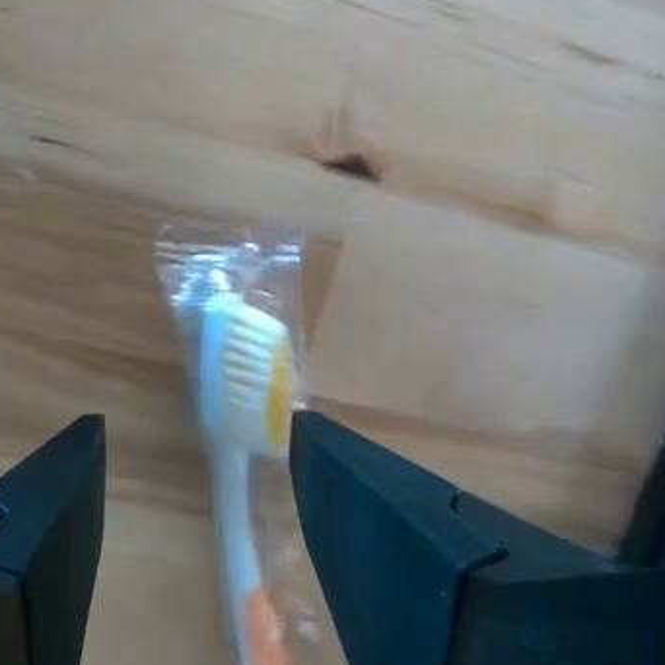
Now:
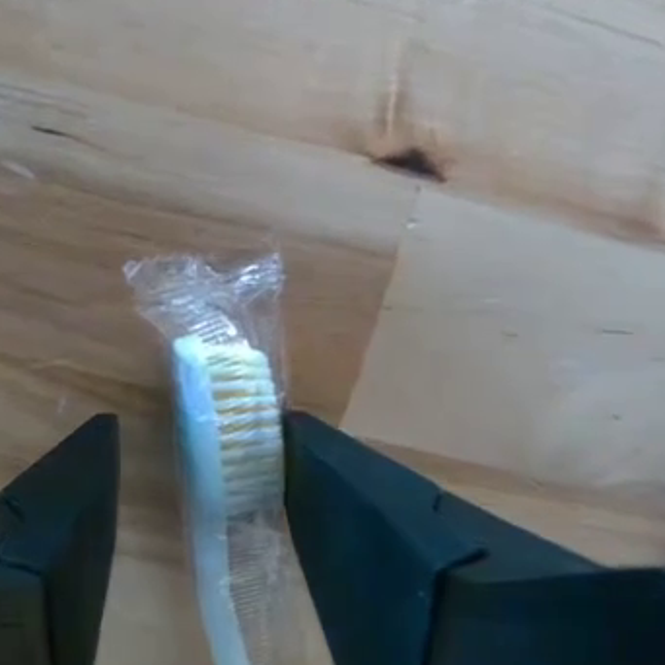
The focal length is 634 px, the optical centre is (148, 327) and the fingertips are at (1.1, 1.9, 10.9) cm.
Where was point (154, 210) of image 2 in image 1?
[140, 207]
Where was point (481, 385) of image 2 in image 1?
[411, 350]
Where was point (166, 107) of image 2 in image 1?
[147, 120]
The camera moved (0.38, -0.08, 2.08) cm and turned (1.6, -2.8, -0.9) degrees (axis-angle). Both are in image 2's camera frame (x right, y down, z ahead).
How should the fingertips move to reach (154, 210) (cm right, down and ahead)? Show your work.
In image 1: (140, 207)
Lens distortion: small
With the camera's turn undone = (140, 207) rotated by (-1.6, 2.8, 0.9) degrees = (173, 225)
Parallax in x = 173 - 154 = 19 px
Pixels from centre = 173 - 148 = 25 px
Depth = (focal length × move right - pixels from centre × move ahead) / parallax = (634 × 0.38 - 25 × 2.08) / 19 = (240.92 - 52) / 19 = 188.92 / 19 = 9.9 cm
Right of the camera = (x - centre x) × depth / focal length = (154 - 148) × 9.9 / 634 = 0.1 cm
Down from the camera = (y - centre y) × depth / focal length = (210 - 327) × 9.9 / 634 = -1.8 cm
From the fingertips = (right, down, depth) - fingertips = (0.1, -1.8, 9.9) - (1.1, 1.9, 10.9) = (-1.0, -3.7, -1.0) cm
Would closing now pinch that exact spot? no
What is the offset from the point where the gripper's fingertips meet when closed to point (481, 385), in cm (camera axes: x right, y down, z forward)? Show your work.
In image 1: (411, 350)
Lens distortion: small
With the camera's turn undone = (411, 350) rotated by (-1.6, 2.8, 0.9) degrees = (448, 373)
Parallax in x = 448 - 481 = -33 px
Pixels from centre = 448 - 148 = 300 px
Depth = (focal length × move right - pixels from centre × move ahead) / parallax = (634 × 0.38 - 300 × 2.08) / (-33) = (240.92 - 624) / (-33) = -383.08 / (-33) = 11.6 cm
Right of the camera = (x - centre x) × depth / focal length = (481 - 148) × 11.6 / 634 = 6.1 cm
Down from the camera = (y - centre y) × depth / focal length = (385 - 327) × 11.6 / 634 = 1.1 cm
From the fingertips = (right, down, depth) - fingertips = (6.1, 1.1, 11.6) - (1.1, 1.9, 10.9) = (5.0, -0.8, 0.7) cm
Would closing now pinch that exact spot? no
